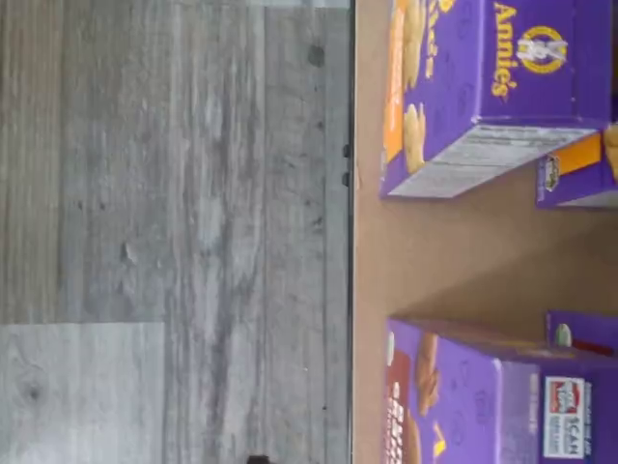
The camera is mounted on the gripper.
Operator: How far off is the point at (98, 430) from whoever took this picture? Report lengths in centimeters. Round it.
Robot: roughly 44 cm
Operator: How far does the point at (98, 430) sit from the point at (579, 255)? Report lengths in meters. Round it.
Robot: roughly 0.37 m
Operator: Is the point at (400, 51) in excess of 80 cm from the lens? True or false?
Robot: false
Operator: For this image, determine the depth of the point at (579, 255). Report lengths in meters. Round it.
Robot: roughly 0.39 m
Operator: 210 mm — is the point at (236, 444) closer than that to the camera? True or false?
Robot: false
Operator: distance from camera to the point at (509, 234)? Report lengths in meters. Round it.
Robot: roughly 0.39 m
